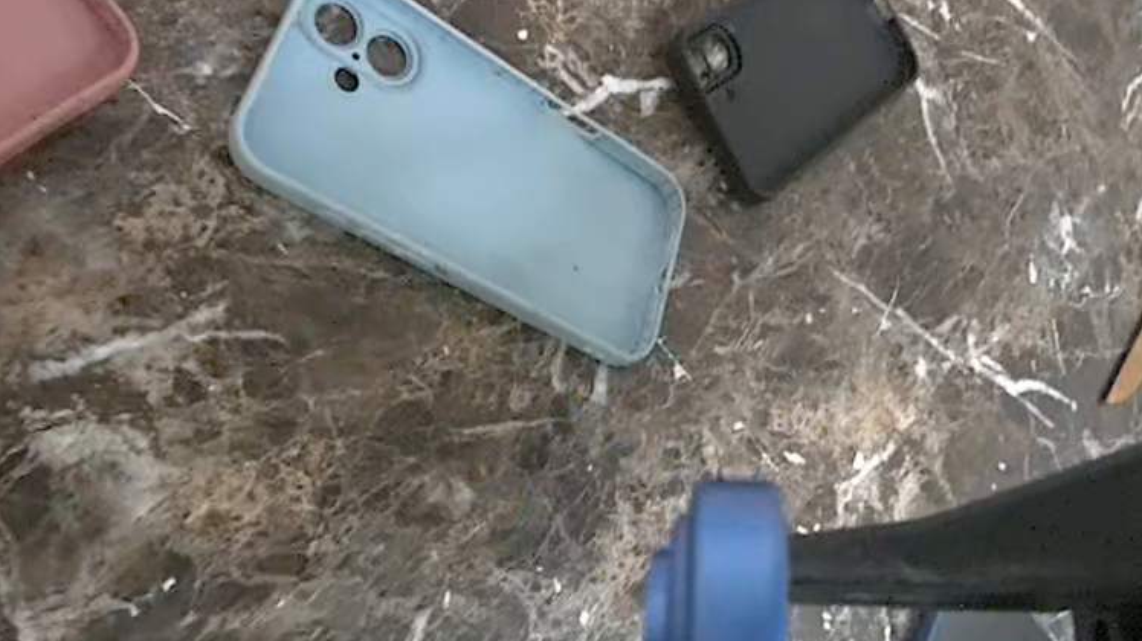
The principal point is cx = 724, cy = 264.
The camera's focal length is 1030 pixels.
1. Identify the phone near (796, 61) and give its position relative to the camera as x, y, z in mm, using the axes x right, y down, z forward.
(35, -88, 457)
